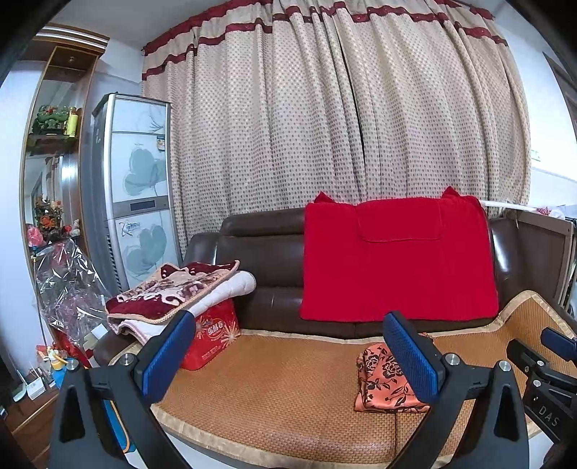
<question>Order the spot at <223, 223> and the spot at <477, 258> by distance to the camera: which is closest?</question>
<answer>The spot at <477, 258>.</answer>
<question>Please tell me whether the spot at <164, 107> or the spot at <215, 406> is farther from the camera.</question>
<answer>The spot at <164, 107>.</answer>
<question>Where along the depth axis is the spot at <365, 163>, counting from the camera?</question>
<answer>Approx. 1.039 meters.</answer>
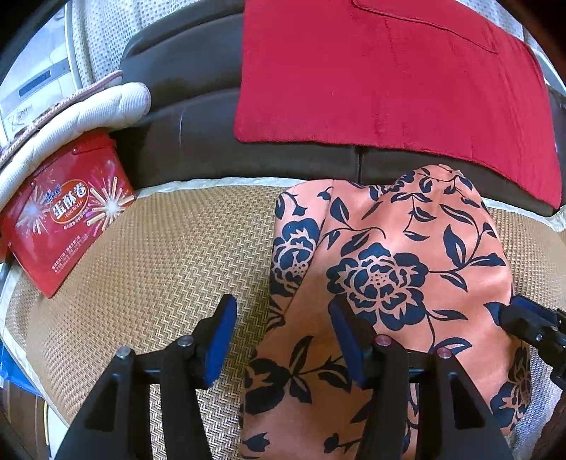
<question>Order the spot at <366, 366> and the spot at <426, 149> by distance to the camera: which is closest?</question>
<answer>The spot at <366, 366>.</answer>
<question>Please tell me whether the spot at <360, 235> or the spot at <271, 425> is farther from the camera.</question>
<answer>The spot at <360, 235>.</answer>
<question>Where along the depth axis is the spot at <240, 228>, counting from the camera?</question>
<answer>Approx. 0.250 meters.</answer>
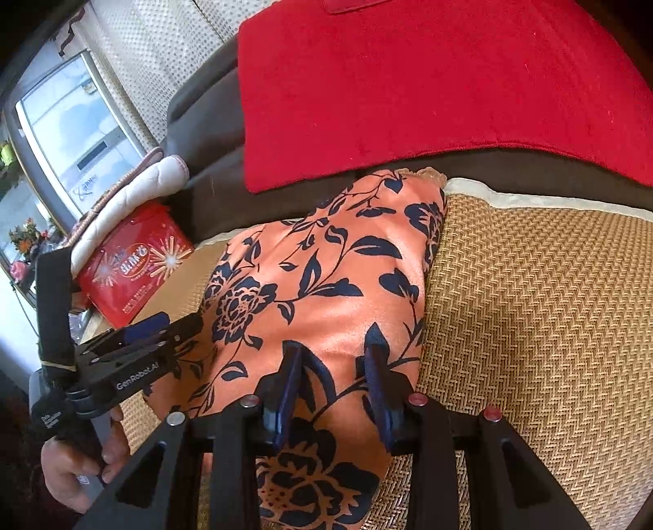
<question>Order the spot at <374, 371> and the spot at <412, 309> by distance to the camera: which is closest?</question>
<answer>The spot at <374, 371>.</answer>
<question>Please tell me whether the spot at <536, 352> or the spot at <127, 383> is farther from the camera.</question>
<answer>The spot at <127, 383>.</answer>
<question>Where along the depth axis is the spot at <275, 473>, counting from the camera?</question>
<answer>Approx. 0.087 meters.</answer>
